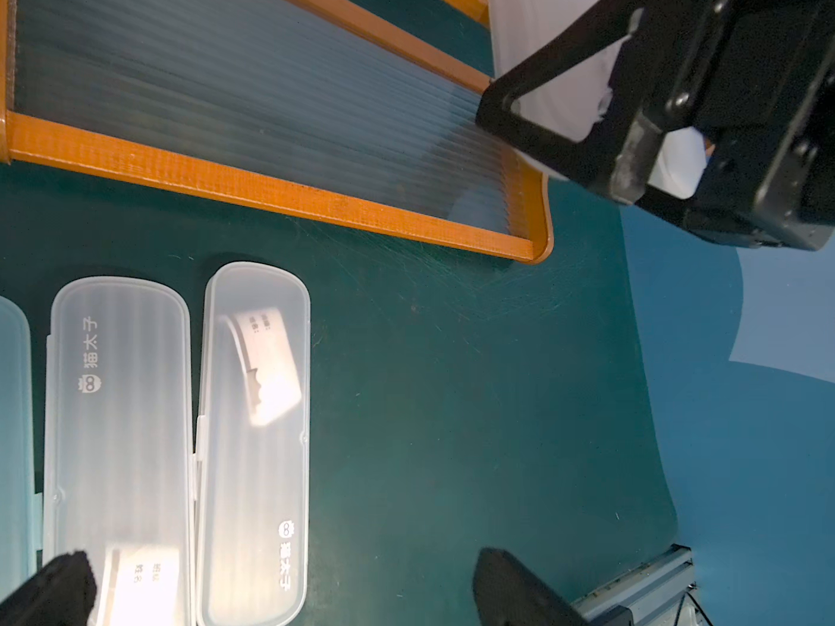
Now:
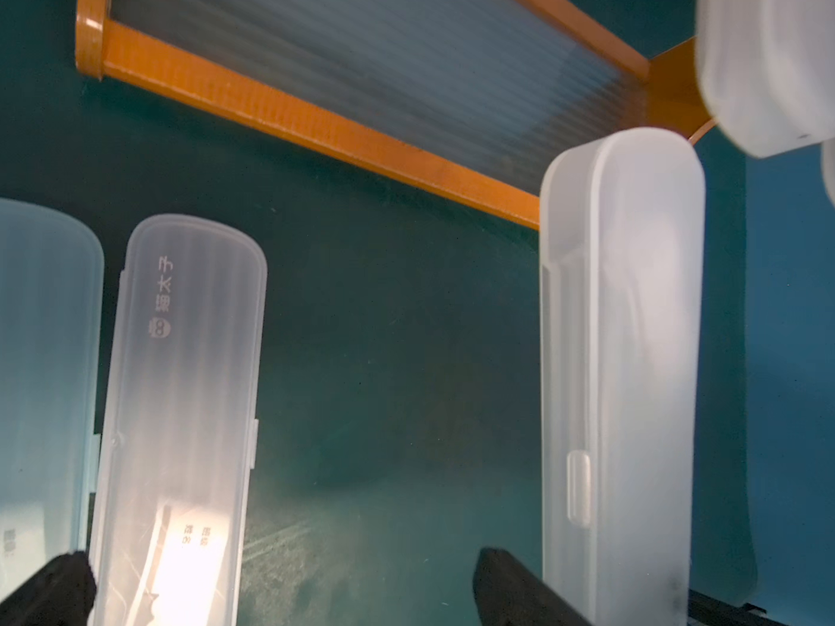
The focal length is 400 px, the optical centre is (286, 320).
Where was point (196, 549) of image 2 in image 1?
[148, 586]
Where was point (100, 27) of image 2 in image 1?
[2, 120]
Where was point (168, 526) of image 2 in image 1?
[118, 569]
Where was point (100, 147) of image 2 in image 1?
[16, 224]
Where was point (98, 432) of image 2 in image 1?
[39, 491]
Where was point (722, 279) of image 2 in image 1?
[606, 261]
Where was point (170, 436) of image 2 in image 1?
[112, 482]
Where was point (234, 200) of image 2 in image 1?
[152, 255]
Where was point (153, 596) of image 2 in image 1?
out of view
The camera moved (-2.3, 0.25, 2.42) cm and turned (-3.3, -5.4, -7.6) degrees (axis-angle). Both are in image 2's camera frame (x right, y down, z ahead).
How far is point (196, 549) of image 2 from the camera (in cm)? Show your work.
Match in image 1: (148, 586)
Lens distortion: small, but non-square pixels can throw off triangulation
Depth by eye ≈ 20.2 cm
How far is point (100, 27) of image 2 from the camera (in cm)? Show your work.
Match in image 1: (2, 120)
Lens distortion: small, but non-square pixels can throw off triangulation
Depth by eye ≈ 16.8 cm
